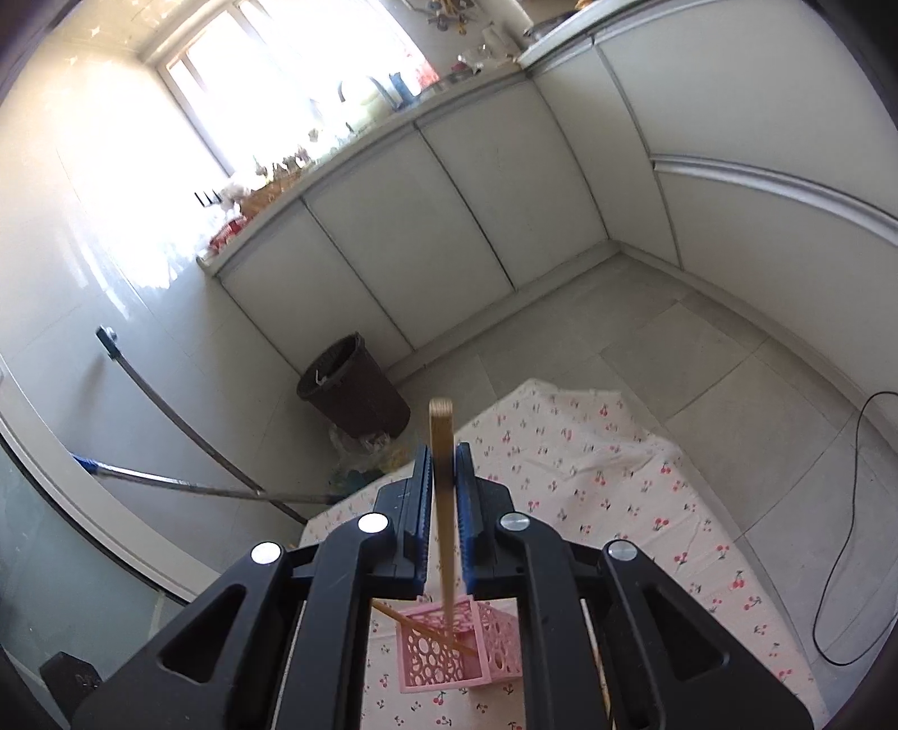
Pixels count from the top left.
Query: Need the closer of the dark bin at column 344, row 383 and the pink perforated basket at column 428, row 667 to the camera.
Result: the pink perforated basket
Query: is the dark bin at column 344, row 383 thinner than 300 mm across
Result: yes
